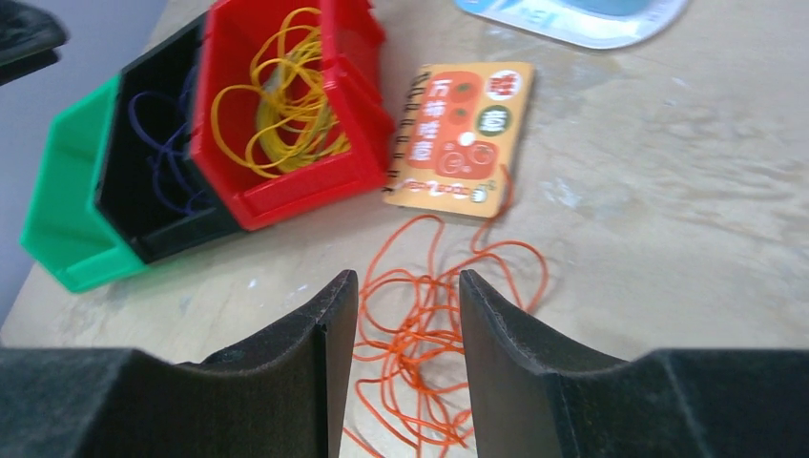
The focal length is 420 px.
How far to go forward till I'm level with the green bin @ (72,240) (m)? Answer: 0.167 meters along the approach axis.
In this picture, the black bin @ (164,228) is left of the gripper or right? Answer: Left!
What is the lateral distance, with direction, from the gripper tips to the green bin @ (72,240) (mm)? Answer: Maybe 334 millimeters left.
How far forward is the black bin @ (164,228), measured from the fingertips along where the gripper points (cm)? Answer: 13.0 centimeters forward.
